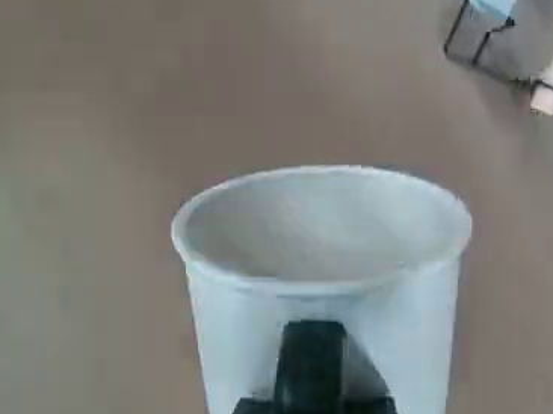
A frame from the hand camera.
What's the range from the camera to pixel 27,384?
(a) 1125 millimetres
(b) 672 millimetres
(b) 672 millimetres
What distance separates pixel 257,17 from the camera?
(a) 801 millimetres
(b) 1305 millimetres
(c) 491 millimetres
(c) 491 millimetres
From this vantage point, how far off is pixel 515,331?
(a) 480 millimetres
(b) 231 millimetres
(a) 480 millimetres
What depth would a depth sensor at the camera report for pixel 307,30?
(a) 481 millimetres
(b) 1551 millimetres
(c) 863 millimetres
(a) 481 millimetres
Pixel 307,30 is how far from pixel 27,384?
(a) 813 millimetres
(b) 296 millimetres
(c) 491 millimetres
(c) 491 millimetres
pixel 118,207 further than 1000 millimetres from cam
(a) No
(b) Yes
(a) No
